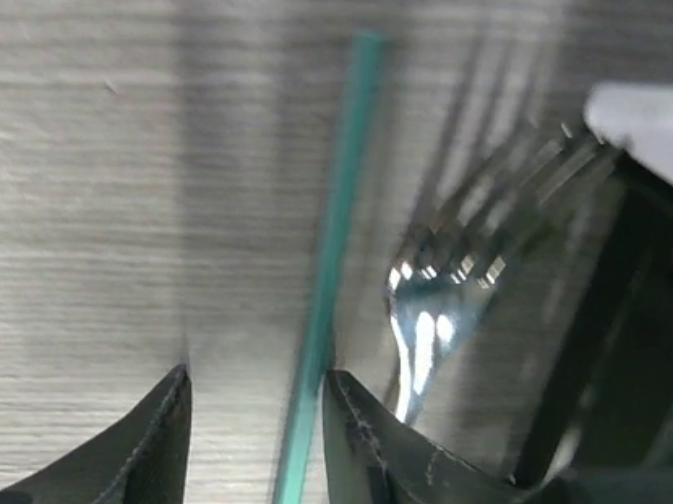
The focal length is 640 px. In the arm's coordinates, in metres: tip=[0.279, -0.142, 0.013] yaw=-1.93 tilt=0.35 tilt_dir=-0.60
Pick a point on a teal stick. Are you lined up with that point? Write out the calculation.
Teal stick: at (359, 98)
Where the gripper would land: (260, 369)
Error right in the image ~ 0.019 m
Error up in the image ~ 0.064 m
Image right, in the arm's axes = (cos(yaw), sin(yaw)) = (cos(-1.93), sin(-1.93)) = (-0.352, -0.936)
Image up, in the arm's axes = (-sin(yaw), cos(yaw)) = (0.936, -0.352)
Move = error right * image right + error up * image up = 0.019 * (-0.352, -0.936) + 0.064 * (0.936, -0.352) = (0.053, -0.040) m
Goal = tip + move = (0.279, -0.142) + (0.053, -0.040) = (0.332, -0.182) m
Length of the move = sqrt(0.053**2 + (-0.040)**2) = 0.066 m
Lined up (within 0.02 m)? 0.066 >= 0.02, so no
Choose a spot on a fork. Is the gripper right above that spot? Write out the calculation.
Fork: at (527, 187)
Where the gripper would land: (260, 369)
Error right in the image ~ 0.057 m
Error up in the image ~ 0.045 m
Image right, in the arm's axes = (cos(yaw), sin(yaw)) = (cos(-1.93), sin(-1.93)) = (-0.352, -0.936)
Image up, in the arm's axes = (-sin(yaw), cos(yaw)) = (0.936, -0.352)
Move = error right * image right + error up * image up = 0.057 * (-0.352, -0.936) + 0.045 * (0.936, -0.352) = (0.022, -0.069) m
Goal = tip + move = (0.279, -0.142) + (0.022, -0.069) = (0.301, -0.211) m
Length of the move = sqrt(0.022**2 + (-0.069)**2) = 0.072 m
Lined up (within 0.02 m)? 0.072 >= 0.02, so no
